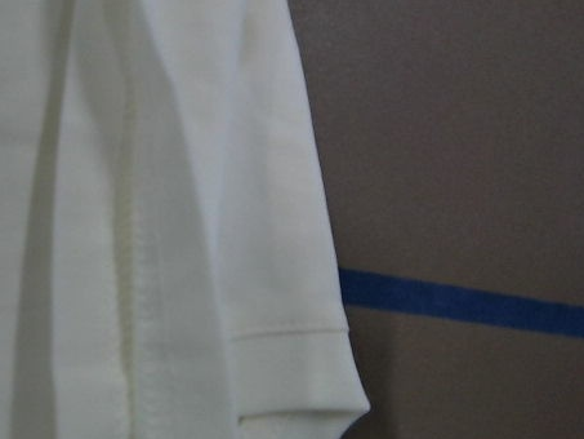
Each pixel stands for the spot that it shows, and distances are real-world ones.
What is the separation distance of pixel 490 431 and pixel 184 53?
13.8 centimetres

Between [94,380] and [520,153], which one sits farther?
[520,153]

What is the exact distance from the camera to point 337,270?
164 millimetres

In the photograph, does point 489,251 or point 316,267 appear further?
point 489,251

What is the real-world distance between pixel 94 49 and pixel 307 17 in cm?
6.0

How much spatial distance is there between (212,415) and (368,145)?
85 millimetres

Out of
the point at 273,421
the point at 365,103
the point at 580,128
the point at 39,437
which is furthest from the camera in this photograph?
the point at 580,128

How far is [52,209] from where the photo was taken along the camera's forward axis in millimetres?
133

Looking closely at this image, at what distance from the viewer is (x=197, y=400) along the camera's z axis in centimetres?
13.5

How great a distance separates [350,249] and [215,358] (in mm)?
51

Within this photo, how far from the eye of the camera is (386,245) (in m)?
0.171

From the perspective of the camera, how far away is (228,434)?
137 millimetres

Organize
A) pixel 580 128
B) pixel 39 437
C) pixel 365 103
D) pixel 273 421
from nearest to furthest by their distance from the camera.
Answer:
pixel 39 437 → pixel 273 421 → pixel 365 103 → pixel 580 128

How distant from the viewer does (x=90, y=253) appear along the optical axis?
13.5cm

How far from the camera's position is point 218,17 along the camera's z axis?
148 mm

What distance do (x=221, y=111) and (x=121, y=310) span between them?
0.053m

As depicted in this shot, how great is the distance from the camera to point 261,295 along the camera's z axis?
151 millimetres

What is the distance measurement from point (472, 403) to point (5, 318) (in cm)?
13.1

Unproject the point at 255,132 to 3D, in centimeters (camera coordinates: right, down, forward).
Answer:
(-0.9, -2.2, 15.4)

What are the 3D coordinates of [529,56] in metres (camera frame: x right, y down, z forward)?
(0.073, -0.051, 0.194)

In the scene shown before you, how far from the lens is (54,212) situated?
0.437 ft

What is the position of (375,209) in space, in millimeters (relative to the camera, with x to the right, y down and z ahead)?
(23, -3, 171)

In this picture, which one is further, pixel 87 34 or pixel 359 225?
pixel 359 225
